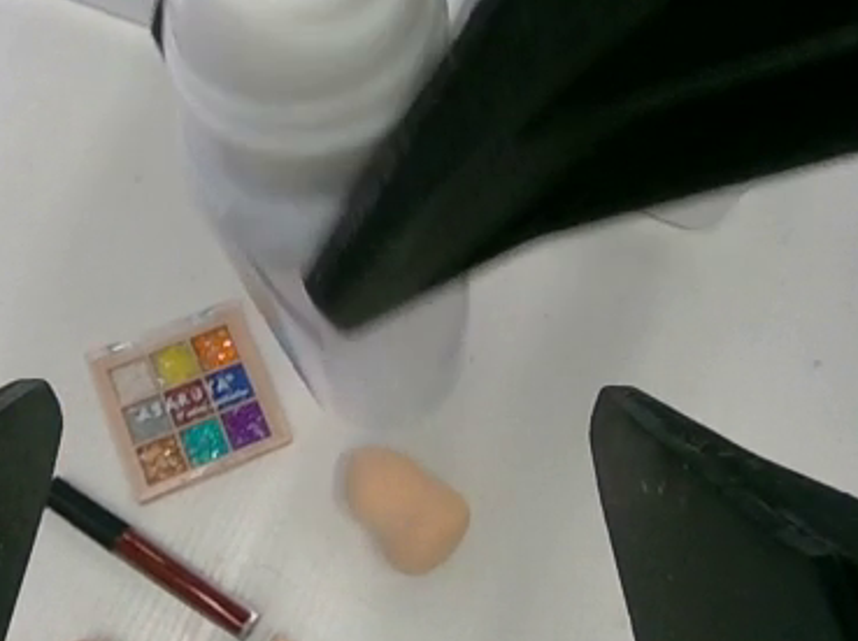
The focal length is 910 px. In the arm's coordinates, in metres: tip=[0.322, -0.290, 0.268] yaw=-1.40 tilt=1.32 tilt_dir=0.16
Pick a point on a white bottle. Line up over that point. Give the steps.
White bottle: at (308, 19)
Where the gripper would land: (324, 402)
Offset right in the image ≈ -0.005 m
Offset up in the image ≈ 0.014 m
Image right, in the arm's axes = (cos(yaw), sin(yaw)) = (cos(-1.40), sin(-1.40)) = (0.170, -0.985)
Image up, in the arm's axes = (-sin(yaw), cos(yaw)) = (0.985, 0.170)
Move = offset right × image right + offset up × image up = -0.005 × (0.170, -0.985) + 0.014 × (0.985, 0.170) = (0.013, 0.007) m
New position = tip + move = (0.322, -0.290) + (0.013, 0.007) = (0.335, -0.283) m
Distance to move = √(0.013² + 0.007²) = 0.015 m
Lined up to begin with (within 0.02 m)? 0.015 < 0.02, so yes
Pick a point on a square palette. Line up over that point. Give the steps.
Square palette: at (189, 400)
Where the gripper would land: (324, 402)
Offset right in the image ≈ -0.053 m
Offset up in the image ≈ 0.080 m
Image right, in the arm's axes = (cos(yaw), sin(yaw)) = (cos(-1.40), sin(-1.40)) = (0.170, -0.985)
Image up, in the arm's axes = (-sin(yaw), cos(yaw)) = (0.985, 0.170)
Move = offset right × image right + offset up × image up = -0.053 × (0.170, -0.985) + 0.080 × (0.985, 0.170) = (0.070, 0.066) m
New position = tip + move = (0.322, -0.290) + (0.070, 0.066) = (0.392, -0.224) m
Distance to move = √(0.070² + 0.066²) = 0.096 m
Lined up to begin with (within 0.02 m)? 0.096 ≥ 0.02, so no
